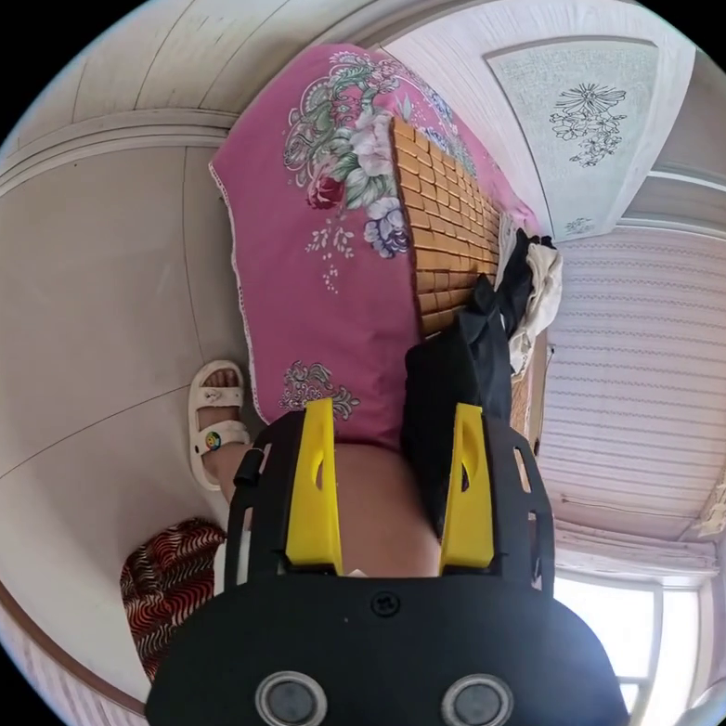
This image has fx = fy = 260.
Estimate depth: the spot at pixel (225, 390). ~0.56 m.
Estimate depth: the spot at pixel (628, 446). ~1.39 m.
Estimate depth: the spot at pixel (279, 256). ~0.35 m.
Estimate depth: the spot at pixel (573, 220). ~1.02 m.
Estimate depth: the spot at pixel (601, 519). ~1.62 m.
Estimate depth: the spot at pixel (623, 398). ~1.40 m.
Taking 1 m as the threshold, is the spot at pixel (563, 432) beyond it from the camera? Yes.
